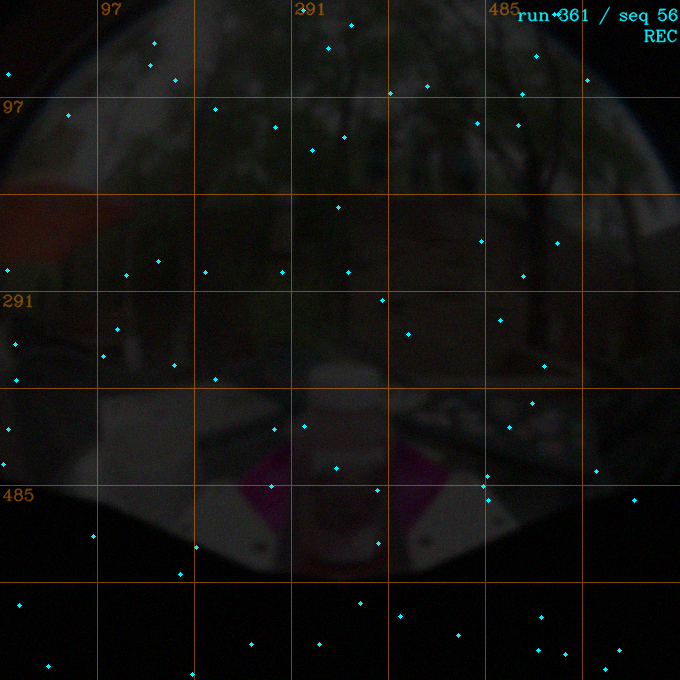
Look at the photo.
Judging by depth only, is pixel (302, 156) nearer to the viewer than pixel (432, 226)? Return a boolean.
True
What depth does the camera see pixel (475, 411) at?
Approx. 1.4 feet
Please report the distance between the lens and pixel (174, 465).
Approx. 0.5 feet
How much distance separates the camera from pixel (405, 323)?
Approx. 10.1 feet
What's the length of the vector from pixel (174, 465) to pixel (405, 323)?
Approx. 10.1 feet
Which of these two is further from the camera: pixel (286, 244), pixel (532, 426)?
Pixel (286, 244)
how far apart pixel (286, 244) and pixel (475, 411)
Approx. 7.3 feet
